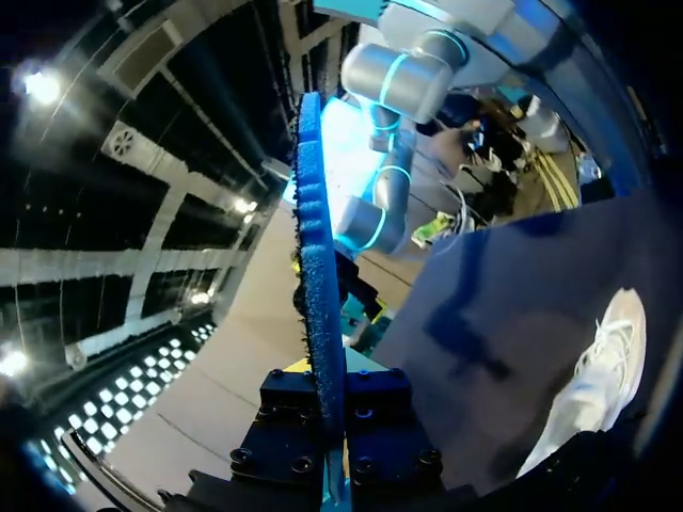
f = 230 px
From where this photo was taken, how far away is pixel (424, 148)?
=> 1.86 m or so.
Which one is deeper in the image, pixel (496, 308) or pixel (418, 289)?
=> Pixel (418, 289) is the more distant one.
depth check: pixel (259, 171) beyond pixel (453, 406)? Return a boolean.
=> True
